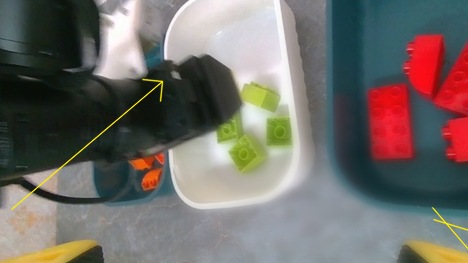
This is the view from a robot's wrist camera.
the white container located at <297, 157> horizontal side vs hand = right
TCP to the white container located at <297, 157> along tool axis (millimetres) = 162
